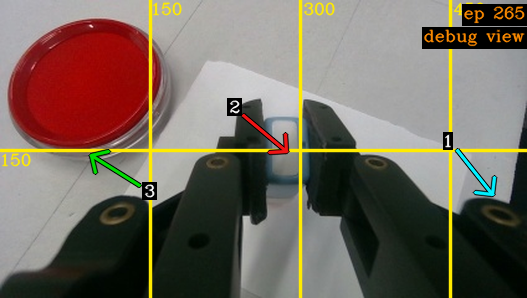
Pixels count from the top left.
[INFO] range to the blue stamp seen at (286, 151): 10.2cm.
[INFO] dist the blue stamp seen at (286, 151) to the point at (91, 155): 10.0cm.
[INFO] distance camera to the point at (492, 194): 13.3cm.
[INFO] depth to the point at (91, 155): 13.4cm.
